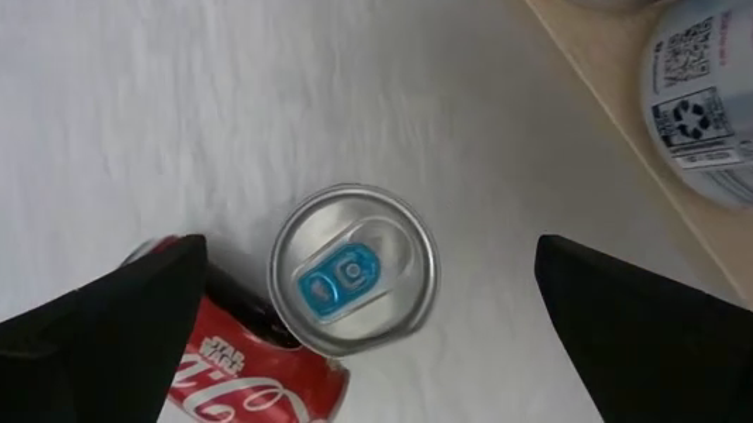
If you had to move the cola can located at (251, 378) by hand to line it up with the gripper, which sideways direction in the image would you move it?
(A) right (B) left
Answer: A
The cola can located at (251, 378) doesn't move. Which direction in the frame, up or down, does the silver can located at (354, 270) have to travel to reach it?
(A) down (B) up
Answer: A
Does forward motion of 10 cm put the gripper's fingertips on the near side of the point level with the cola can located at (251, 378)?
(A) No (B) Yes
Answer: A
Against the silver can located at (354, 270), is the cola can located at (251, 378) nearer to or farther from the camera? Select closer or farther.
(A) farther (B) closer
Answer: A
